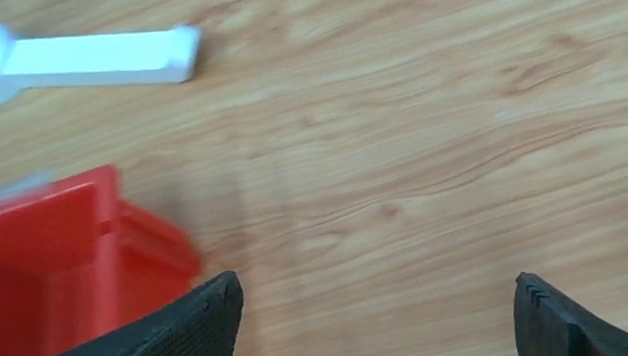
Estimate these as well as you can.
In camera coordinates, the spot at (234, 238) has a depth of 13.7 in.
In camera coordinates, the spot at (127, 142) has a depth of 16.2 in.
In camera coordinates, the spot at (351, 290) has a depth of 12.1 in.
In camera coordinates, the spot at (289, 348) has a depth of 12.1 in.
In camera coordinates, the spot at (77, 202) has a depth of 12.2 in.
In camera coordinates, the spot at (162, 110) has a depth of 16.2 in.
